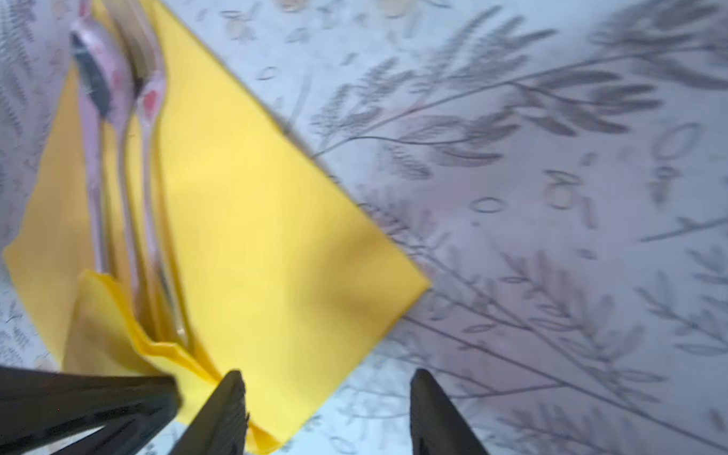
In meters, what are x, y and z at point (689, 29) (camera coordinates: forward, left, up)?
(0.079, -0.067, 0.039)

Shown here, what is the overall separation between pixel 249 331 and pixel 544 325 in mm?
99

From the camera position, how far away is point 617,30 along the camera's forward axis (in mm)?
83

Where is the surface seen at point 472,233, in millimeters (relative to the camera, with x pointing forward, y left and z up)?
(102, -29, -1)

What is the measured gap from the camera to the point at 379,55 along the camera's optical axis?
10.5 cm

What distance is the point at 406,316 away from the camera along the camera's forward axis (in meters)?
0.113

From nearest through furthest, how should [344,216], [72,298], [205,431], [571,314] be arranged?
[205,431] < [571,314] < [344,216] < [72,298]

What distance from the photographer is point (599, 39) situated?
0.085m

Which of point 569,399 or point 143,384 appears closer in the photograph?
point 569,399

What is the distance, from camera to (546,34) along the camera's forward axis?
8.8 centimetres

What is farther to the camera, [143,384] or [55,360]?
[55,360]

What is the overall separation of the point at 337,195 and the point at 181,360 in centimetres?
9.7

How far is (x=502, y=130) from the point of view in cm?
9.5

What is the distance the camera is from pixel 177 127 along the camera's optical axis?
0.142 metres

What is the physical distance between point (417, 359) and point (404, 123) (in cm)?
6.6

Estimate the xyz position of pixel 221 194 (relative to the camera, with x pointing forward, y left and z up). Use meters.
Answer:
(0.136, 0.056, 0.012)

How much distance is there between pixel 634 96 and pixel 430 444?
0.084 meters

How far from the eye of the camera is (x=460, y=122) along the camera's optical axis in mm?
99

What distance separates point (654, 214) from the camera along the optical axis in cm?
8.6

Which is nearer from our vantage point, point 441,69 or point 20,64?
point 441,69

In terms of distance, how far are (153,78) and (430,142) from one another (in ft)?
0.411

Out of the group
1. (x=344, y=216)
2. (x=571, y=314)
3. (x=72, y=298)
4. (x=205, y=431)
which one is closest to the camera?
(x=205, y=431)

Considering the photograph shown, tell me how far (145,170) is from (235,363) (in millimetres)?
86
